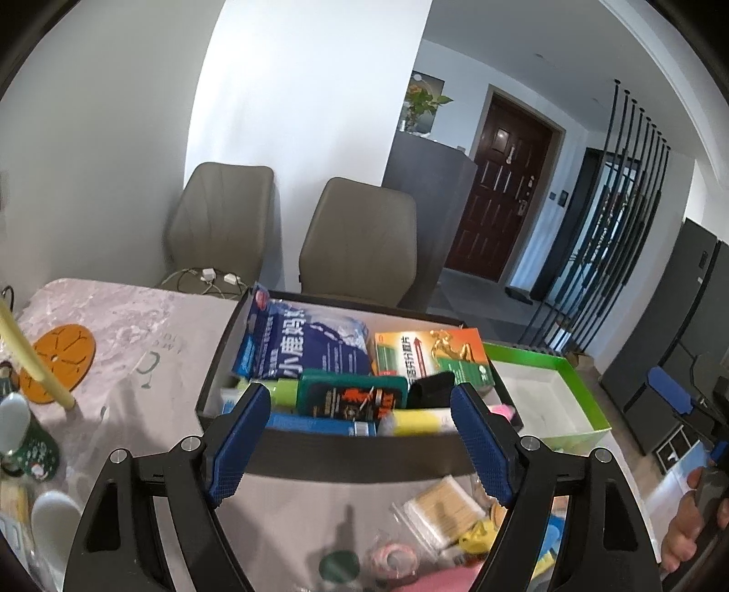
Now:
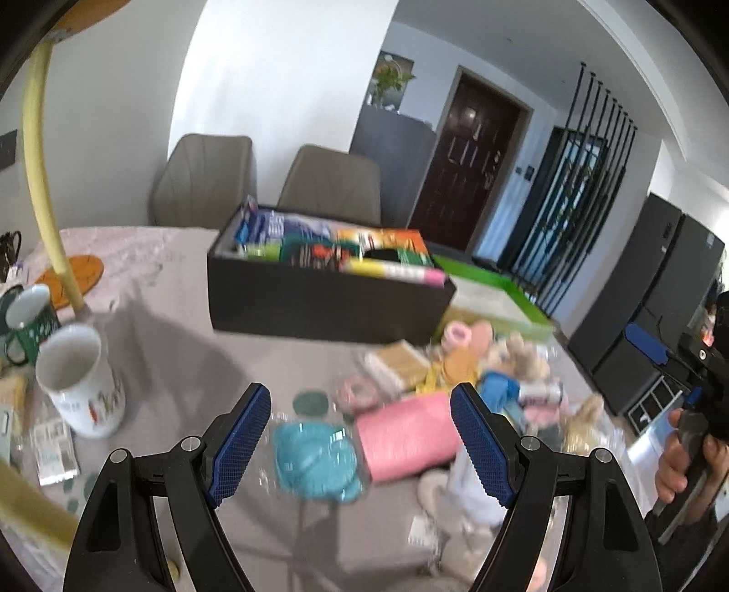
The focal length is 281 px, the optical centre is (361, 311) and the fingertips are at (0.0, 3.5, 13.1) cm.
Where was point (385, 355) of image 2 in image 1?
[427, 501]
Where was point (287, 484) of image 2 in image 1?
out of view
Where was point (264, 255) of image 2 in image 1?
[275, 398]
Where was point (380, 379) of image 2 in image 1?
[420, 534]
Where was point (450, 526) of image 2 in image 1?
out of view
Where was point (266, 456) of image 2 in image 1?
out of view
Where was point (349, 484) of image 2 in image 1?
out of view
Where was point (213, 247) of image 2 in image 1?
[209, 377]
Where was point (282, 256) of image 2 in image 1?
[300, 400]
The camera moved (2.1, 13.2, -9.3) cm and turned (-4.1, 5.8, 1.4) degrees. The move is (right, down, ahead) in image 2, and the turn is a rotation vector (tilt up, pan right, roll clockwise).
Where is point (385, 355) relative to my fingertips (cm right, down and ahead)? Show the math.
Match in image 1: (427, 501)
Lens distortion: too large to triangulate
Depth by eye ≈ 36.5 cm
Right of the camera ≈ 3.1 cm
Down from the camera ≈ 5.9 cm
From the fingertips = (right, down, depth) − fingertips = (3.1, 5.9, 36.5) − (0.0, 3.5, 13.1) = (3.1, 2.4, 23.4) cm
Is that point where the fingertips would close? no
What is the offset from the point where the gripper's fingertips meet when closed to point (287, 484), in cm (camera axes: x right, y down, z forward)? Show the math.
Match in image 1: out of view, so can't triangulate
Depth by eye ≈ 20.5 cm
Right of the camera ≈ -6.5 cm
Down from the camera ≈ 15.1 cm
From the fingertips = (right, down, depth) − fingertips = (-6.5, 15.1, 20.5) − (0.0, 3.5, 13.1) = (-6.5, 11.6, 7.4) cm
Is that point where the fingertips would close? no
